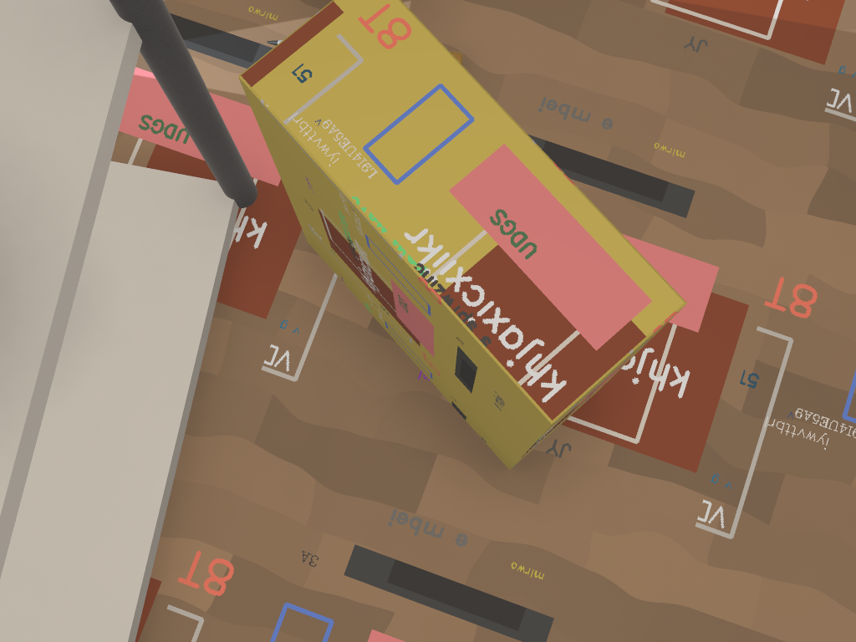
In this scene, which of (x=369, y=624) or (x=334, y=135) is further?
(x=369, y=624)

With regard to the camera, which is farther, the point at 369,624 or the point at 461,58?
the point at 461,58

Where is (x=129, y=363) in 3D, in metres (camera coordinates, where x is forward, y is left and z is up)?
(0.571, 0.149, -0.021)

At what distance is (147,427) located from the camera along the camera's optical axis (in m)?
0.564

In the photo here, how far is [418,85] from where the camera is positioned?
15.15 inches

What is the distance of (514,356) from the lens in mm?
366

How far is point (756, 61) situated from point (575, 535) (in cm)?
27.2

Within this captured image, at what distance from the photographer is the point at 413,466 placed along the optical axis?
0.574 m

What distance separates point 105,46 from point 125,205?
0.207m

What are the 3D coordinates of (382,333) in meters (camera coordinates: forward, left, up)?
(0.587, 0.023, -0.007)

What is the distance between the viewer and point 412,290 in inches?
15.99

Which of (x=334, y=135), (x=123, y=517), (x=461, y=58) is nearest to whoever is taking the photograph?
(x=334, y=135)

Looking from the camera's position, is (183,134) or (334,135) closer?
(334,135)

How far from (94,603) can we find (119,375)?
0.364ft

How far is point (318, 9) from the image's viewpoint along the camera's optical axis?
0.623m

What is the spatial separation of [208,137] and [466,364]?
0.535ft

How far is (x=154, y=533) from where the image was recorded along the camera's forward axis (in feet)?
1.821

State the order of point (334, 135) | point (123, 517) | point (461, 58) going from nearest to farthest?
point (334, 135) < point (123, 517) < point (461, 58)

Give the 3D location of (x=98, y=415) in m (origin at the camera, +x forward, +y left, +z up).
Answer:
(0.566, 0.163, -0.047)

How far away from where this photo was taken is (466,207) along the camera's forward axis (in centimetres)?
37.6

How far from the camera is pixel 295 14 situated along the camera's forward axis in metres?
0.622

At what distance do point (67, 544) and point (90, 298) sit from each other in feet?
0.401

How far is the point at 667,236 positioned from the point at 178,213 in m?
0.254
